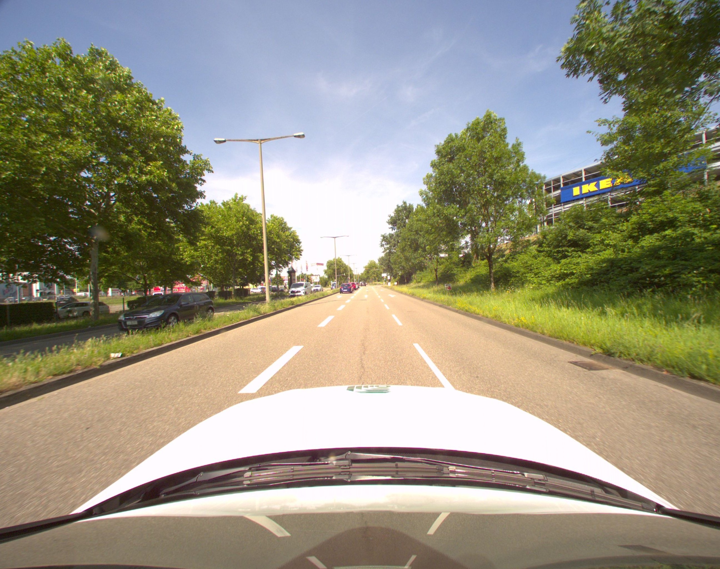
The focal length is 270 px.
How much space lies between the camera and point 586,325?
587 centimetres

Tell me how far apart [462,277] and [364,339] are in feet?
94.9

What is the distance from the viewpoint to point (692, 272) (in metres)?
8.42

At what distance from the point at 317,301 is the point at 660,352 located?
20.9 metres

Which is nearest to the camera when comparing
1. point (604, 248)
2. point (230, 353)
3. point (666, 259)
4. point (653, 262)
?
point (230, 353)

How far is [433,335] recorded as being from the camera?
773 centimetres

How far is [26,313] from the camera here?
1766cm

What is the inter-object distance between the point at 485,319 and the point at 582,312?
2949mm

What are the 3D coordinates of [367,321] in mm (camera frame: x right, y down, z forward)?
(107, 1525, 10662)

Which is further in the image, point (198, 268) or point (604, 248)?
point (198, 268)

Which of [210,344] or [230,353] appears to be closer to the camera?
[230,353]

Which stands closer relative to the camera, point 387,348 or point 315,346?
point 387,348

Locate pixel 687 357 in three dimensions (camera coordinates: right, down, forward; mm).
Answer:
(4537, 1032, 3790)

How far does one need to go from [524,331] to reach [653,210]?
38.3ft

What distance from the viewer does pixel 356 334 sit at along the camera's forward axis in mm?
8099

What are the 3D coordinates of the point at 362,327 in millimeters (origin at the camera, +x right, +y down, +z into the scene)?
(-77, 1531, 9477)

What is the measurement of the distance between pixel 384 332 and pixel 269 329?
4.05 meters

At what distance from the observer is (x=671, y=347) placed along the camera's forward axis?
13.4ft

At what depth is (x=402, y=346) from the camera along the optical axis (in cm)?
635

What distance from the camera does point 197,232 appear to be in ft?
58.7

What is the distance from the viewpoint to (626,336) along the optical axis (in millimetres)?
4884

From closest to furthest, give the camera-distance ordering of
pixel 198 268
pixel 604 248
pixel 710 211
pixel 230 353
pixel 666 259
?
pixel 230 353
pixel 666 259
pixel 710 211
pixel 604 248
pixel 198 268

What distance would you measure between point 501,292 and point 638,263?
7578 millimetres
